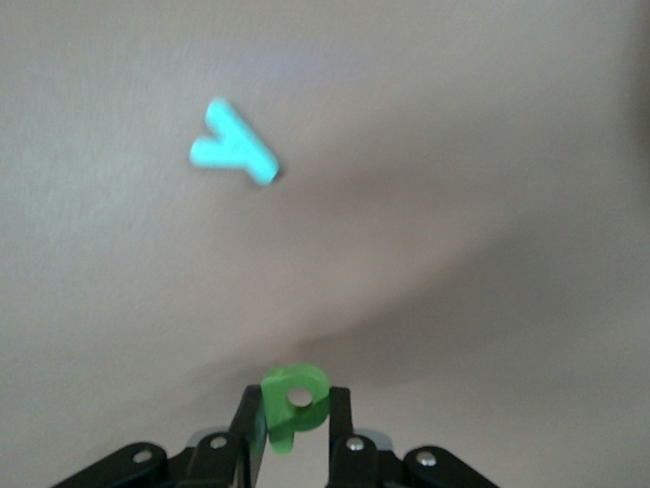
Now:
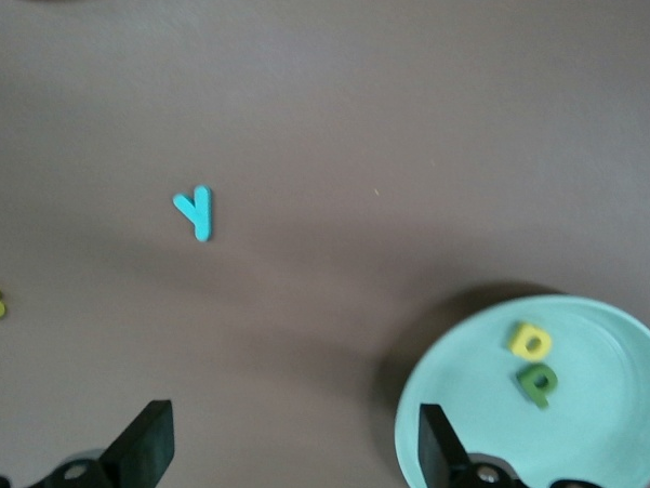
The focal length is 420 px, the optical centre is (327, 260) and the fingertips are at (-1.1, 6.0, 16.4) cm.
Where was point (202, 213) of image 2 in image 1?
[241, 139]
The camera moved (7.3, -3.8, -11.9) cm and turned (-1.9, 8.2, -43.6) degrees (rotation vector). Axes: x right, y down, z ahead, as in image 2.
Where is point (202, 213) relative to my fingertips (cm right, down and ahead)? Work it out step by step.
In image 1: (241, 139)
Lens distortion: small
Without the rotation = (241, 139) rotated by (1.9, -8.2, 43.6) degrees = (299, 73)
Disparity in y = 73 - 213 = -140 px
Pixels from centre = 73 - 260 = -187 px
Depth = (focal length * move down - pixels from centre * move ahead) / disparity = (420 * (-3.8) - (-187) * (-11.9)) / (-140) = (-1596 - 2225.3) / (-140) = -3821.3 / (-140) = 27.3 cm
Right of the camera = (x - centre x) * depth / focal length = (202 - 327) * 27.3 / 420 = -8.1 cm
Down from the camera = (y - centre y) * depth / focal length = (213 - 260) * 27.3 / 420 = -3.1 cm
From the fingertips = (right, down, depth) - fingertips = (-8.1, -3.1, 27.3) - (-1.1, 6.0, 16.4) = (-7.0, -9.1, 10.9) cm
Between the fingers? no
